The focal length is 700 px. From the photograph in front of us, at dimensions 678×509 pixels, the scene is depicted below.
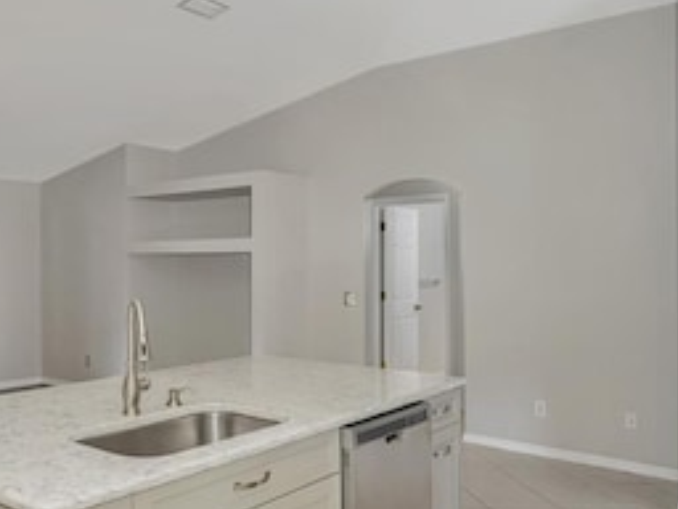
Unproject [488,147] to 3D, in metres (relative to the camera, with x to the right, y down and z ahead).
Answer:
(1.08, -0.83, 5.70)

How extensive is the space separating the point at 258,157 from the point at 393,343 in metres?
2.21

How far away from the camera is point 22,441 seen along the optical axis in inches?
75.6

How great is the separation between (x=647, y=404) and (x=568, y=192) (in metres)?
1.52

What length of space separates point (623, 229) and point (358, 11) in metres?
2.37

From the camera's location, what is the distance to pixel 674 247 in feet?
16.5

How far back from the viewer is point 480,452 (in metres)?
5.54

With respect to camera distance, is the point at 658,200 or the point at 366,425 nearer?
the point at 366,425

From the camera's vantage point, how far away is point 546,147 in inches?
216

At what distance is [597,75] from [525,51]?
549mm

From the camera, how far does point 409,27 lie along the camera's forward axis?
559 cm

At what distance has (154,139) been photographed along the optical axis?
6973mm

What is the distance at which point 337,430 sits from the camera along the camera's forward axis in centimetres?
247

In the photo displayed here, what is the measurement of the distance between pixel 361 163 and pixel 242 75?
1286 mm

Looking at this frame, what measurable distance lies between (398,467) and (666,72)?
3559mm

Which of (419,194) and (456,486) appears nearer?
(456,486)

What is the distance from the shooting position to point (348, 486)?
97.3 inches

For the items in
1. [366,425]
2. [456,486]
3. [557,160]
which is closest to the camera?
[366,425]

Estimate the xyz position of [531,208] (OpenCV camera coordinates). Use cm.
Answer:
(135, -34, 554)

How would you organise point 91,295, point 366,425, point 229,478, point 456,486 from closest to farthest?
point 229,478
point 366,425
point 456,486
point 91,295

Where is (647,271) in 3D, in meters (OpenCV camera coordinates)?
(1.97, 0.11, 5.12)

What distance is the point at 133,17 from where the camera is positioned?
14.9ft

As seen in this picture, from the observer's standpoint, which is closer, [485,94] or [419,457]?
[419,457]
